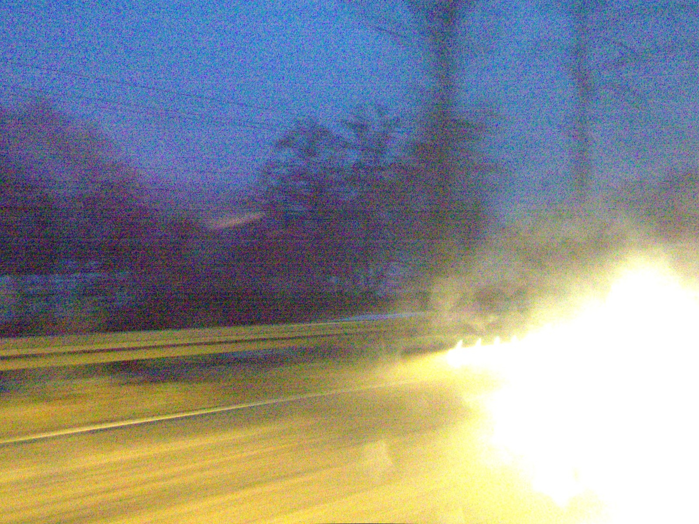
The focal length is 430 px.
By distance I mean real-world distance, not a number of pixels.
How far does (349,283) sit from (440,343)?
33.9 m

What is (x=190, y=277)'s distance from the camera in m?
32.5

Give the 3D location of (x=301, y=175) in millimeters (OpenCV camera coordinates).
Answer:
(-4821, -8337, 43716)

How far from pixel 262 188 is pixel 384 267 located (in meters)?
17.0

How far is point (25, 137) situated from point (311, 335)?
4022cm

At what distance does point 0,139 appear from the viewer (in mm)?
36812

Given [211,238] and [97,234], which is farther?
[211,238]

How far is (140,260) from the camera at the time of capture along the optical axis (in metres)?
29.0

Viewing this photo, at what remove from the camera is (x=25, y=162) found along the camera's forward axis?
34278mm

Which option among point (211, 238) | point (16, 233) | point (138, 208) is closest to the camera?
point (16, 233)

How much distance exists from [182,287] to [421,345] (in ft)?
79.9

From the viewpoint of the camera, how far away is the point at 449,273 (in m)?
11.8

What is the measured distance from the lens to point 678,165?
51.7 ft

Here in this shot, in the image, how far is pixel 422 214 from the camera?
34.8ft

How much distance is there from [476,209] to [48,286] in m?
40.4

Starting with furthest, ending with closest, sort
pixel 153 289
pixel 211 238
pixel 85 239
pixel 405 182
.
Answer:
pixel 211 238 → pixel 85 239 → pixel 153 289 → pixel 405 182

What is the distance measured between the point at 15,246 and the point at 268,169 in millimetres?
22632

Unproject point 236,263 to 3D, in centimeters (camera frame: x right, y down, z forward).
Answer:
(-845, 16, 3269)

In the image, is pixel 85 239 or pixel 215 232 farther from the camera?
pixel 215 232

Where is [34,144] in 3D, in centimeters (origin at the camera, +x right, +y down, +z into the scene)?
(-2493, -896, 3536)

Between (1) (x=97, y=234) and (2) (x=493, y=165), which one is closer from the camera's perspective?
(2) (x=493, y=165)

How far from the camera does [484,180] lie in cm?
1071

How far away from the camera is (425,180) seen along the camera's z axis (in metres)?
10.5
